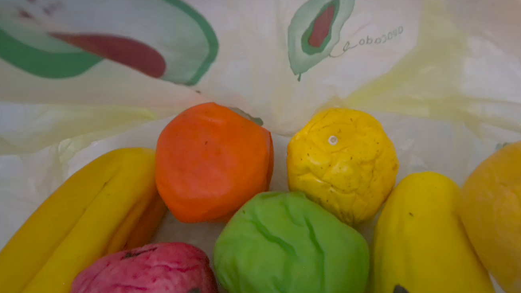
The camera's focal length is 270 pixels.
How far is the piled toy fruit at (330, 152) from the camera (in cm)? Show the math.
Actual span ≈ 6.5 cm
Endpoints: (297, 133), (392, 189)
Span in pixels = √((392 − 297)² + (189 − 133)²) = 110 px
Depth = focal length × actual span ÷ span in pixels = 270 × 6.5 ÷ 110 = 16.0 cm
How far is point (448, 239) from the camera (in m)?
0.128
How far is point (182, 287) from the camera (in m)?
0.110
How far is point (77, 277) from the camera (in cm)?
11.5
